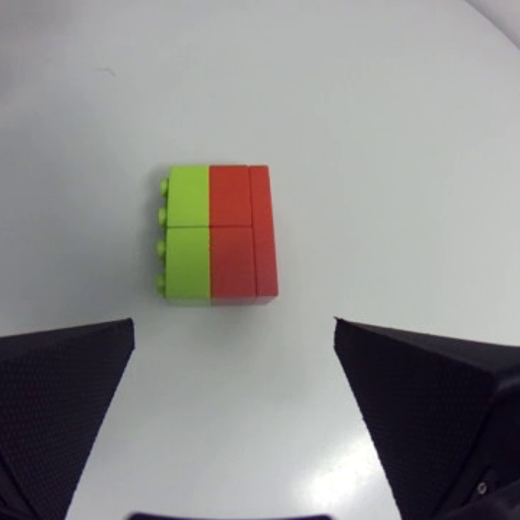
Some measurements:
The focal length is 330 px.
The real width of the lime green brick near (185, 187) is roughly 0.019 m.
